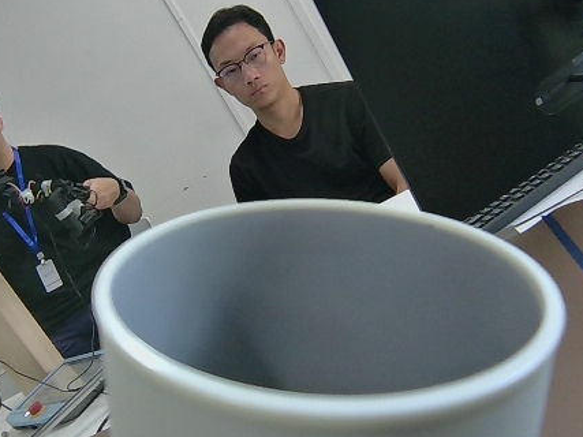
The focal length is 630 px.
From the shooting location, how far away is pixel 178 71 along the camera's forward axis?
8.506 ft

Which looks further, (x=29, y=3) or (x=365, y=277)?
(x=29, y=3)

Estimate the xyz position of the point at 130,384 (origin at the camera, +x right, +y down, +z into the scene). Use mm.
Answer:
(-25, 26, 98)

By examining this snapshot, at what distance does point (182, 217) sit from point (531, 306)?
7.1 cm

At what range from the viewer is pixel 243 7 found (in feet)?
5.21

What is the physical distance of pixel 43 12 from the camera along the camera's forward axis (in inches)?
100.91

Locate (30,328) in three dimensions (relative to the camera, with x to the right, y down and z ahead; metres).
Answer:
(-0.668, 0.282, 1.580)

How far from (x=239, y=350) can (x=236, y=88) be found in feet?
4.81

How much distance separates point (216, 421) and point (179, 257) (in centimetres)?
5.3

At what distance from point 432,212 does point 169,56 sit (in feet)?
6.78

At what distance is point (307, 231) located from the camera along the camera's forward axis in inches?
6.06

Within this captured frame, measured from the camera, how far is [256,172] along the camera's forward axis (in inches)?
66.31

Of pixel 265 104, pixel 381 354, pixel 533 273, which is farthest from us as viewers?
pixel 265 104

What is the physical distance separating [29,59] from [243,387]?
2.86 meters

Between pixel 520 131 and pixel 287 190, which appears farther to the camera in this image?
pixel 287 190

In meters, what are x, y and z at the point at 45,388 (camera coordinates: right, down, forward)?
(-0.580, 0.402, 1.460)

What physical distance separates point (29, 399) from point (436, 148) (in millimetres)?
1190

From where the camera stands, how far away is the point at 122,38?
257.1cm

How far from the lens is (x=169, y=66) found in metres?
2.59

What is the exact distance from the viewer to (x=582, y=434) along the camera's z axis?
418mm

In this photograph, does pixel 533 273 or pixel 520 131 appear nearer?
pixel 533 273

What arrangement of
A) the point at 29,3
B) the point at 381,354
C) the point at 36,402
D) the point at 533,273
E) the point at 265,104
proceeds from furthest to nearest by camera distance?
1. the point at 29,3
2. the point at 265,104
3. the point at 36,402
4. the point at 381,354
5. the point at 533,273

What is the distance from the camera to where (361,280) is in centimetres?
15.3
